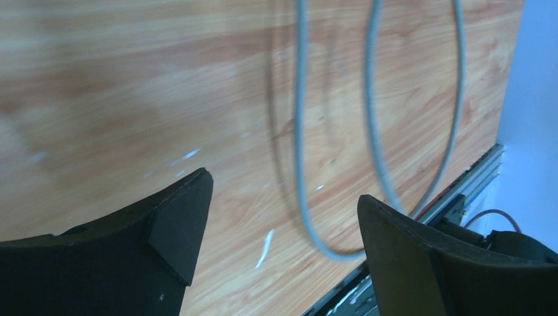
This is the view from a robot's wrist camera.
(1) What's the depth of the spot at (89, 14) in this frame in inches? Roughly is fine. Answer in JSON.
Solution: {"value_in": 5}
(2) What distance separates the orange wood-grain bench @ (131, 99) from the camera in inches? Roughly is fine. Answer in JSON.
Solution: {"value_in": 6}
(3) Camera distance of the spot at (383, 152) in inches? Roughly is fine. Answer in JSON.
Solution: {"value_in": 12}
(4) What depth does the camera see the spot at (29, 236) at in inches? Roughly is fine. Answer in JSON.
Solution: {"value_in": 5}
